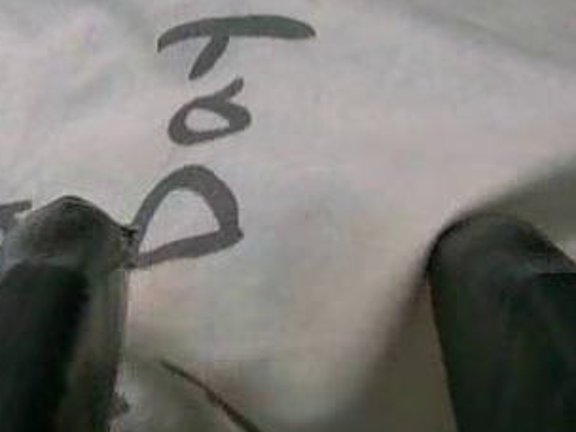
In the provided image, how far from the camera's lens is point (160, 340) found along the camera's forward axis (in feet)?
0.382

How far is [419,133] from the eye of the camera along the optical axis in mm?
121

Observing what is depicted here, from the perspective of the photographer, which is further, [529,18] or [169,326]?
[529,18]

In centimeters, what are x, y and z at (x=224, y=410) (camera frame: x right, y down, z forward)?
(-1.0, 2.9, 11.6)

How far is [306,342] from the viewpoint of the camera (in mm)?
106

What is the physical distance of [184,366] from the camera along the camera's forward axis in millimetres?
115

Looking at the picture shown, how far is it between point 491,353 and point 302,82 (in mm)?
72

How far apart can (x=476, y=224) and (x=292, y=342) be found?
2.9cm

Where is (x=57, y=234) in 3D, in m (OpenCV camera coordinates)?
(-0.027, 0.002, 0.088)

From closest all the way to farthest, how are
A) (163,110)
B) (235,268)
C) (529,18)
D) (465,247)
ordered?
(465,247), (235,268), (163,110), (529,18)

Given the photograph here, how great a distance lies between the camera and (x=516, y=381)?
3.06 inches

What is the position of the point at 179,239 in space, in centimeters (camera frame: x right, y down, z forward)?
(-1.8, 0.4, 12.3)

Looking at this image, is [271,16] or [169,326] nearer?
[169,326]

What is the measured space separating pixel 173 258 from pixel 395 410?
1.59 inches

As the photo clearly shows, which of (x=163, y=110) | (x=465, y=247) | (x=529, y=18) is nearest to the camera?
(x=465, y=247)

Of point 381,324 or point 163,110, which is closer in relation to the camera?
point 381,324

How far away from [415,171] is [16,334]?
0.213 feet

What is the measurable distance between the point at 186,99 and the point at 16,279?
7.9cm

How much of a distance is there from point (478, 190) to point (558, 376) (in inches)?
1.53

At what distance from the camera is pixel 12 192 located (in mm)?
153

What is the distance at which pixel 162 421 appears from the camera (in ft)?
0.425

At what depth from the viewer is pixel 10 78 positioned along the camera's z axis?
17.9cm

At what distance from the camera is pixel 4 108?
172mm
